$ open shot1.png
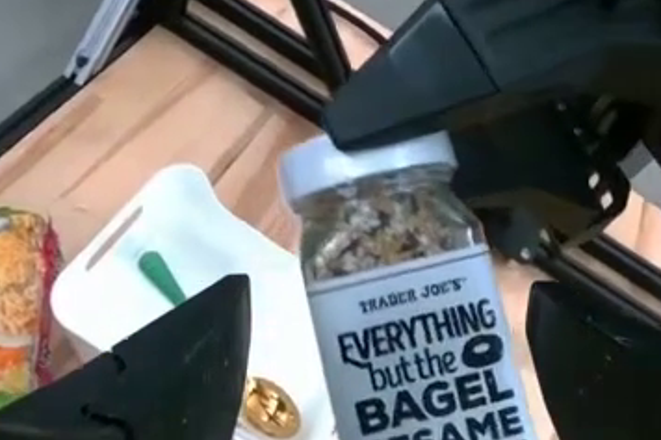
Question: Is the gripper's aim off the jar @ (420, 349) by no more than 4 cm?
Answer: yes

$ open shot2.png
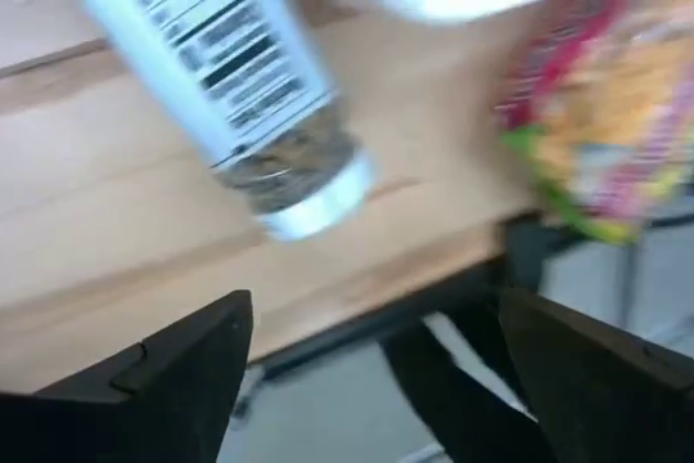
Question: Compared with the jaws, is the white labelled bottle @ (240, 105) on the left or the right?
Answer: Left, as far as I can tell.

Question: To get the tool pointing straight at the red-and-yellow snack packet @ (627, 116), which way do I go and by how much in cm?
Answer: Move the gripper 9.4 cm right and 4.5 cm up.

